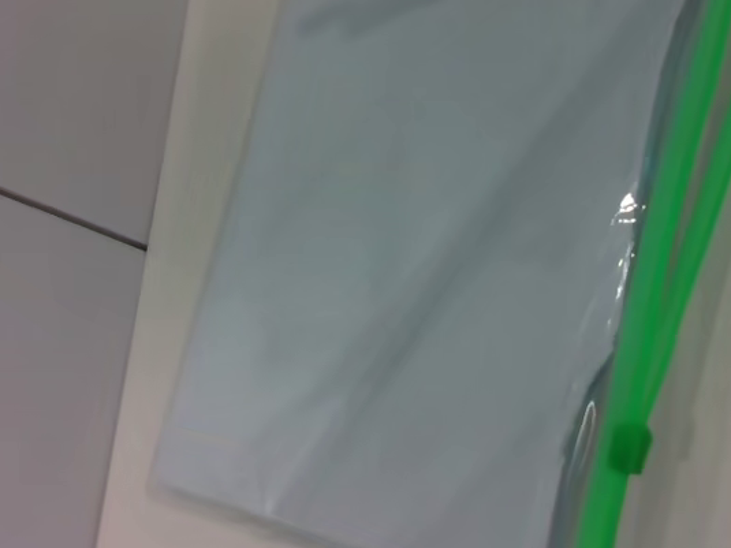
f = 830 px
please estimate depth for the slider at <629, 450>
From where the picture was taken, the slider at <629, 450> is about 25.4 centimeters away.
